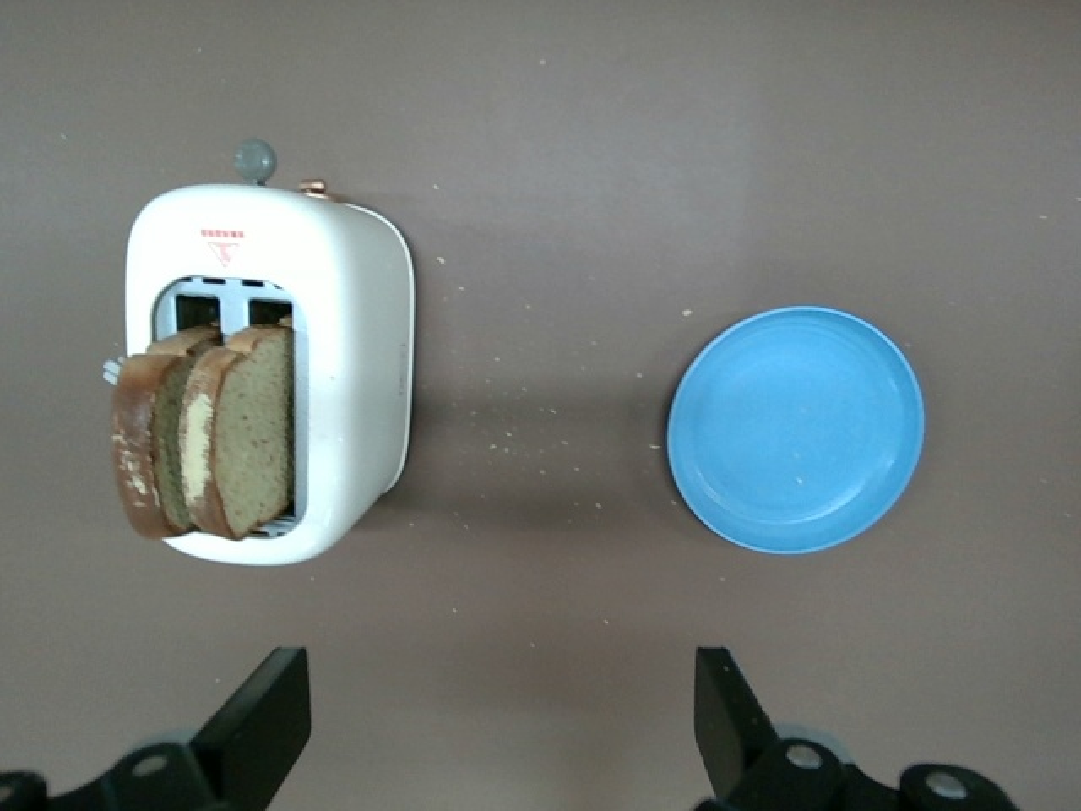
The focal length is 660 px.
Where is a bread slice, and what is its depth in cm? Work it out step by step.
Position in the image: (147, 396)
Endpoints: (141, 534), (171, 337)
Apparent span = √((171 - 141)² + (534 - 337)²) = 199 px
True span ≈ 10.1 cm
Distance from the camera = focal length × true span / apparent span = 660 × 10.1 / 199 = 33.5 cm
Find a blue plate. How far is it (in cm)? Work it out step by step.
Position in the image: (798, 413)
Endpoints: (703, 521), (886, 338)
Apparent span = √((886 - 703)² + (521 - 338)²) = 259 px
True span ≈ 19.8 cm
Distance from the camera = focal length × true span / apparent span = 660 × 19.8 / 259 = 50.5 cm
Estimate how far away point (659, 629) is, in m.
0.57
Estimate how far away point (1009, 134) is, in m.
0.48
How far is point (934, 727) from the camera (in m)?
0.58
